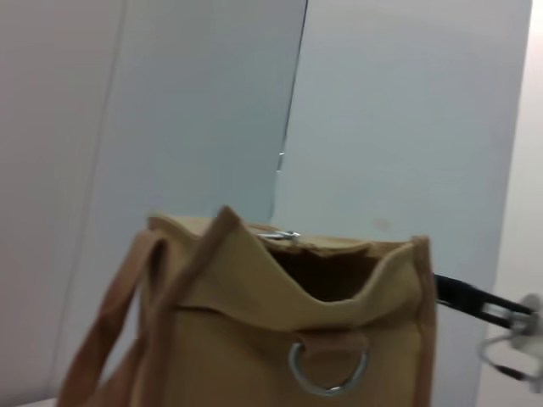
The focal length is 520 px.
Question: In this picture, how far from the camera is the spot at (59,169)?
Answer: ~60.3 centimetres

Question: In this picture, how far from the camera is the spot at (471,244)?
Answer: ~96.6 centimetres

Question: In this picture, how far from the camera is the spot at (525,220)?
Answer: ~115.7 centimetres

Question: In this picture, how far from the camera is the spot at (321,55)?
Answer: ~102.7 centimetres

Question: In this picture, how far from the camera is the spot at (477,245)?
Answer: ~96.5 centimetres

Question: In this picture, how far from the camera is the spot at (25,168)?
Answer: ~56.5 centimetres

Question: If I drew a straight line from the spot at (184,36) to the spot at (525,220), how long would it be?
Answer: ~84.7 centimetres

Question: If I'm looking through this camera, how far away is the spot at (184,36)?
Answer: ~76.7 centimetres

